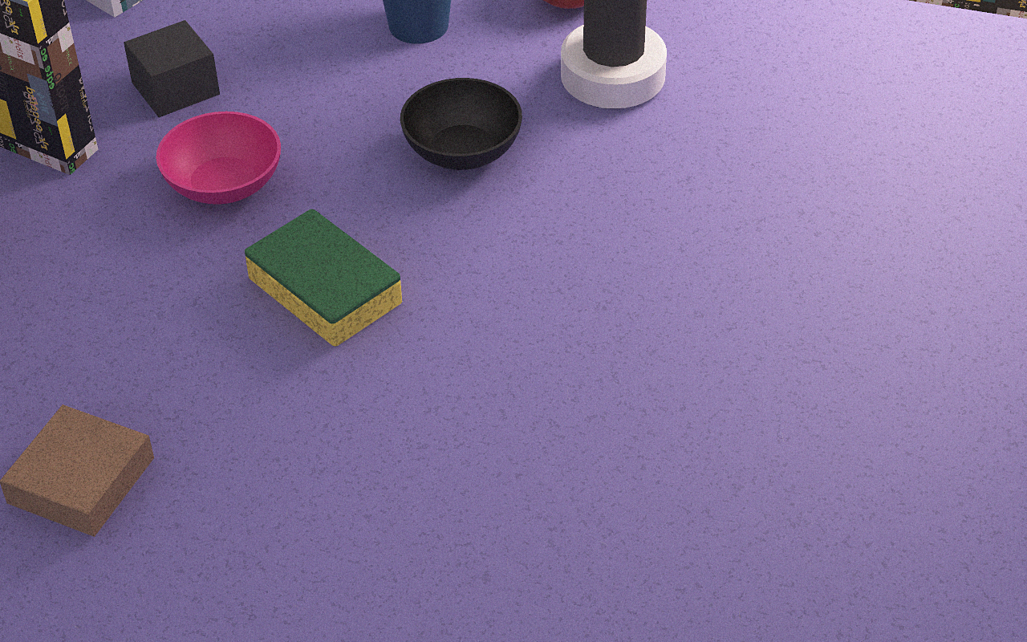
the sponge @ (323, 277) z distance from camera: 1.5 metres.
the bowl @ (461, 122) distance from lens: 1.6 metres.
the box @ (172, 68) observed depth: 1.6 metres.
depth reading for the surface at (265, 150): 1.6 metres.
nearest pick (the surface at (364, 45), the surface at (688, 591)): The surface at (688, 591).
